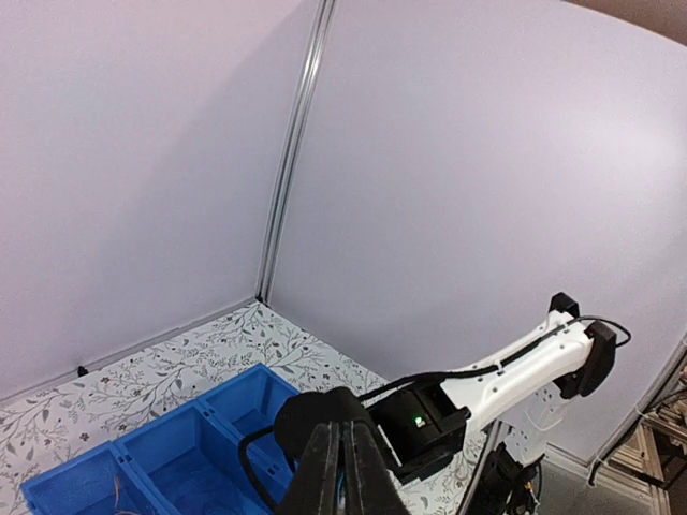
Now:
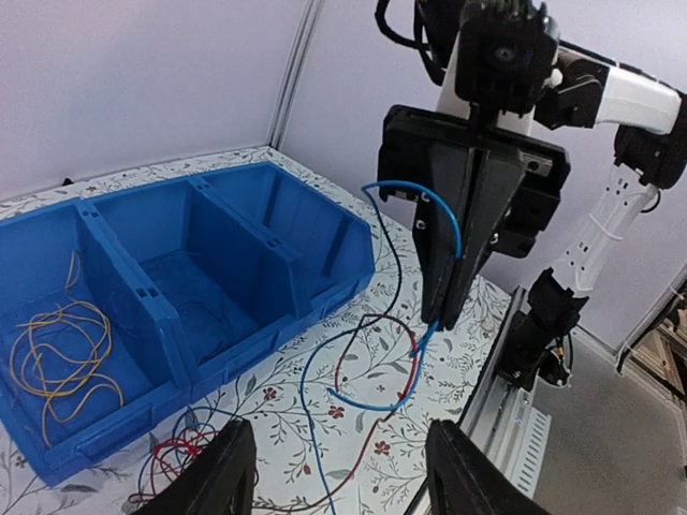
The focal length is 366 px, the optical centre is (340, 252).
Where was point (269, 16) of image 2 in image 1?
[245, 186]
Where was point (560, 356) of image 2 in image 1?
[528, 489]
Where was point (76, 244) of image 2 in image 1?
[114, 469]
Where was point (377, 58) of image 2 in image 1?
[351, 221]
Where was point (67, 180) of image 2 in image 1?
[81, 369]
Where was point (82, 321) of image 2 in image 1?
out of view
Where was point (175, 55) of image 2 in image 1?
[161, 246]
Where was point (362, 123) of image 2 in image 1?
[342, 283]
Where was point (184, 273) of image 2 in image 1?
[202, 471]
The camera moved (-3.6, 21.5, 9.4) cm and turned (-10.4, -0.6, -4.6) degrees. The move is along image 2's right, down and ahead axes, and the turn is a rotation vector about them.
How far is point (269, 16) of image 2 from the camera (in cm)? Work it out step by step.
Match in image 1: (245, 186)
Lens distortion: too large to triangulate
Estimated depth ≈ 71.0 cm
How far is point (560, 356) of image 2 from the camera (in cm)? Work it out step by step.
Match in image 1: (528, 489)
Lens distortion: too large to triangulate
Estimated depth ≈ 54.7 cm
